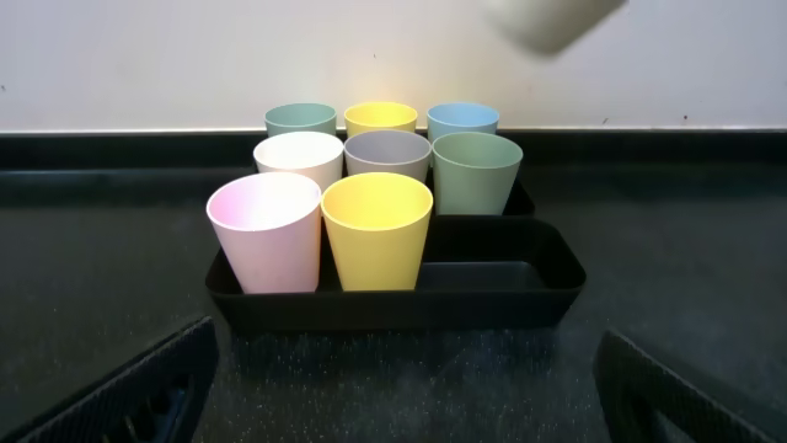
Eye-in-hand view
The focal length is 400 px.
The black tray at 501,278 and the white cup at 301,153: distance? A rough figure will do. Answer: My estimate is 8 inches.
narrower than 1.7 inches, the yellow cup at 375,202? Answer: nope
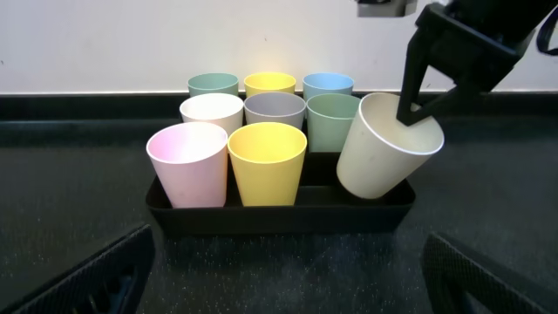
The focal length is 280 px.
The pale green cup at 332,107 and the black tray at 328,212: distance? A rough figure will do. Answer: My estimate is 6 inches.
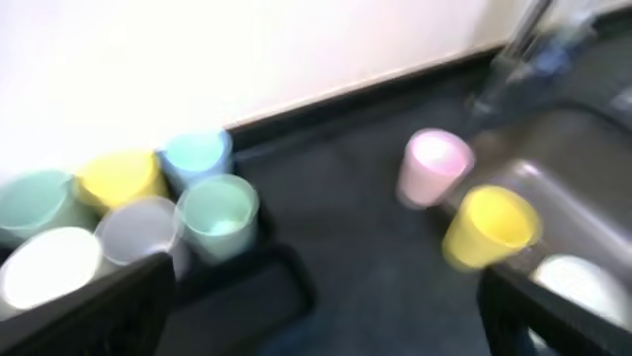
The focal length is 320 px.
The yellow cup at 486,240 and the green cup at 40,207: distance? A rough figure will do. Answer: My estimate is 19 inches.
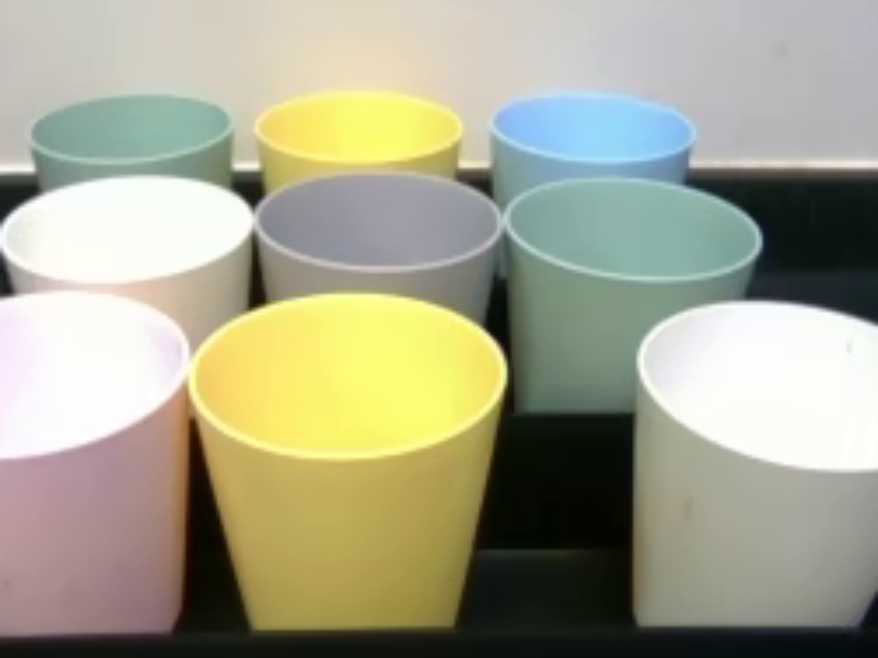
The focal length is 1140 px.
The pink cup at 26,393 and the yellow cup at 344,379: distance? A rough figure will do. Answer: My estimate is 3 inches.
